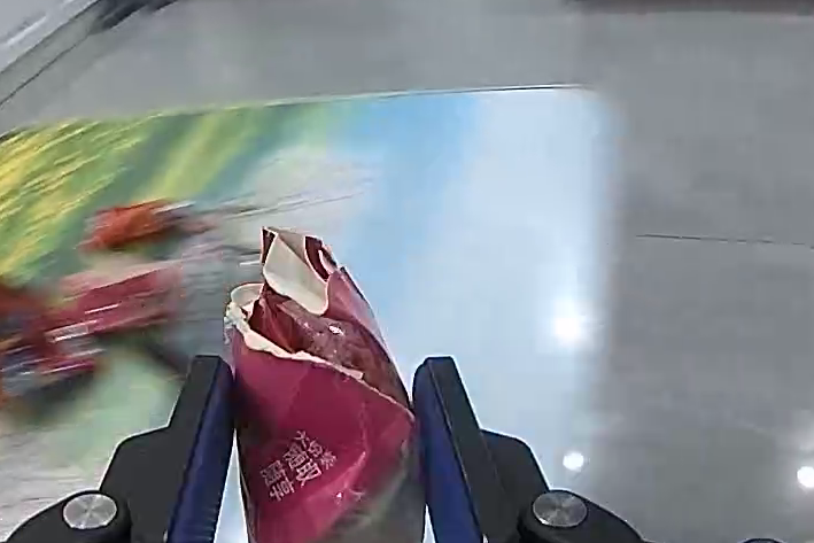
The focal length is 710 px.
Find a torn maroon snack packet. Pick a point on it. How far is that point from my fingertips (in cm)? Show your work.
Where the fingertips would meet: pixel (327, 394), depth ≈ 12.9 cm
Torn maroon snack packet: pixel (323, 423), depth ≈ 10.6 cm
Ahead = object depth - fingertip depth = 10.6 - 12.9 = -2.3 cm
Right of the fingertips ≈ -0.1 cm
Down from the fingertips ≈ -0.2 cm
Straight-line distance = sqrt(ahead^2 + right^2 + down^2) = sqrt((-2.3)^2 + (-0.1)^2 + (-0.2)^2) = 2.3 cm
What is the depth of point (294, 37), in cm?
190.5
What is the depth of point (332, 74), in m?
1.642
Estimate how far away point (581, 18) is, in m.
1.556
